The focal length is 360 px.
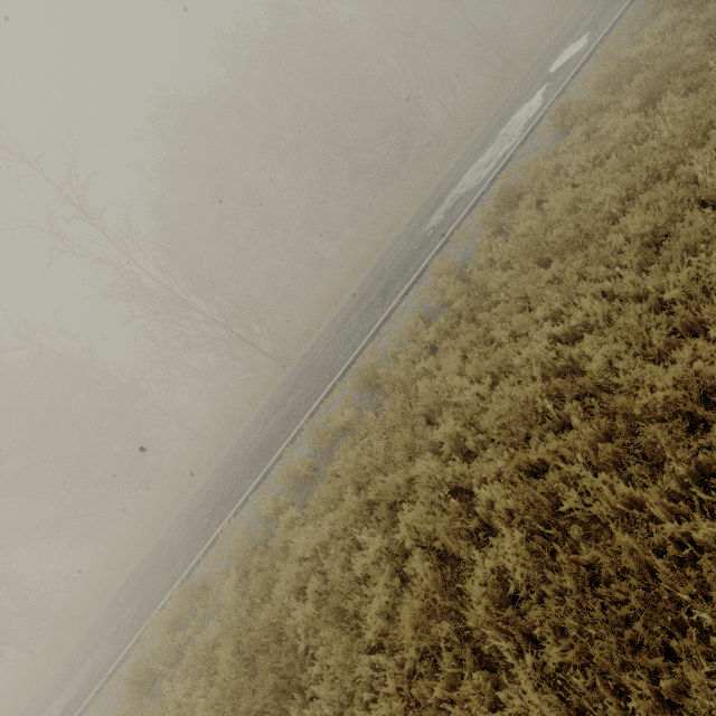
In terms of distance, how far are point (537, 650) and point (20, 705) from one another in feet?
94.0

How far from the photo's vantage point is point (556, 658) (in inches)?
115

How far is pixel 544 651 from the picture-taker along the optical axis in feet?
9.74

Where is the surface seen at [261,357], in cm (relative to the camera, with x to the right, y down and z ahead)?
(-840, -5, 3108)

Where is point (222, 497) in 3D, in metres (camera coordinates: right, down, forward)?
(-4.86, 4.98, 12.80)

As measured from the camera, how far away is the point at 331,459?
8547 millimetres

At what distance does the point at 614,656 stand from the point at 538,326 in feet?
14.9

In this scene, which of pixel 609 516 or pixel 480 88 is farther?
pixel 480 88

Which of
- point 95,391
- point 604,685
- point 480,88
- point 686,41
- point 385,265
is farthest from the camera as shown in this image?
point 480,88

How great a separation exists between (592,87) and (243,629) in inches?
579

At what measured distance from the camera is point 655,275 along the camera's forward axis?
4379 millimetres

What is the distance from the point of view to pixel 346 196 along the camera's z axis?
33.4 metres

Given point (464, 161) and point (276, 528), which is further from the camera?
point (464, 161)

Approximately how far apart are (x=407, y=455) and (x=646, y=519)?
3.52 metres

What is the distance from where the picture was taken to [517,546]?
136 inches

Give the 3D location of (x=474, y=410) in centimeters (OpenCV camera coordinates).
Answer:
(164, 73, 502)

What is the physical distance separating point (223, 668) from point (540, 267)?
8760 mm

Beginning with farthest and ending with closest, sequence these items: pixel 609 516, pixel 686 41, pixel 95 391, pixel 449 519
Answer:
pixel 95 391, pixel 686 41, pixel 449 519, pixel 609 516

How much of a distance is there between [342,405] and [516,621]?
7.02 metres

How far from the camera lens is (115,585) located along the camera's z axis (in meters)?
18.5

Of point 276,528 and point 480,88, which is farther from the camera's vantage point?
point 480,88

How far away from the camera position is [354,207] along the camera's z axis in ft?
109

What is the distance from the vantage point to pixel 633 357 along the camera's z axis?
3.97 m
